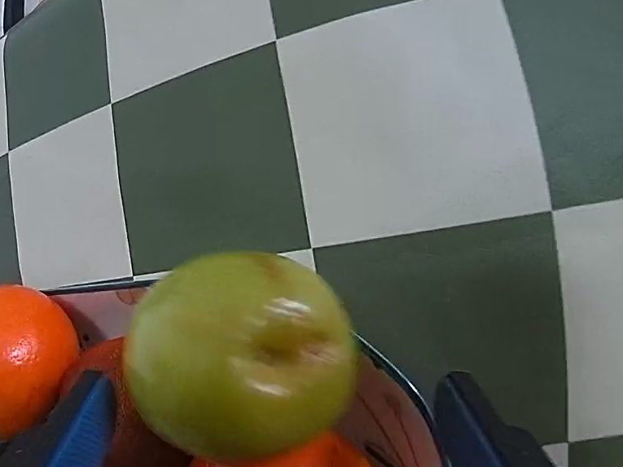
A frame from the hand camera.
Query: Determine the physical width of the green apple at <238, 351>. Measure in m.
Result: 0.051 m
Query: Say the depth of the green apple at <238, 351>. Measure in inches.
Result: 3.9 in
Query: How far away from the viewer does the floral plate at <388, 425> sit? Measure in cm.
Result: 13.8 cm
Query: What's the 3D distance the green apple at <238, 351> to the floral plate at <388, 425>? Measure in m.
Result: 0.065 m
